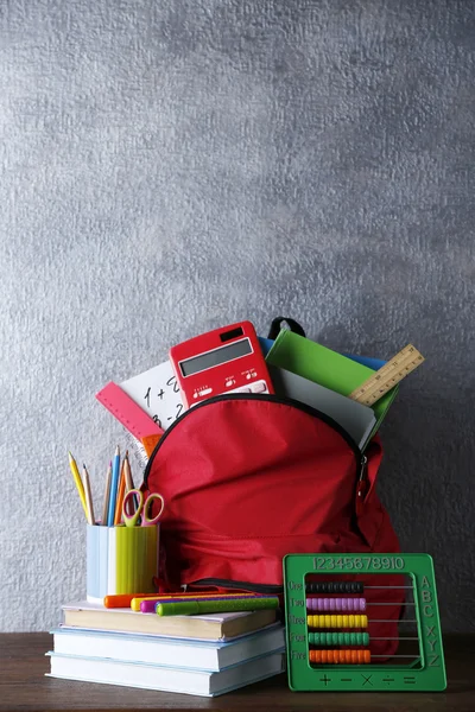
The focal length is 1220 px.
Estimate how far from the lens the red calculator at (220, 363) is. I need it in m. Roughly is fine.
Around 1.5 metres
Estimate how far from the lens the colorful marker at (215, 606) is. I need it in m. Roughly is fine.
Around 1.3 metres
Estimate how far from the lens the red backpack at (267, 498) is. I need it in m. Roughly is fine.
Around 1.4 metres
Estimate how far from the lens the green folder at (325, 368) is. I need it in m. Roughly is fine.
Around 1.5 metres
Estimate how far from the lens the pencil holder cup at (121, 560) is. I need it in m. Roughly is fine.
Around 1.4 metres
Estimate how far from the lens the white book at (164, 674) is. I need it in m. Roughly is fine.
Around 1.3 metres
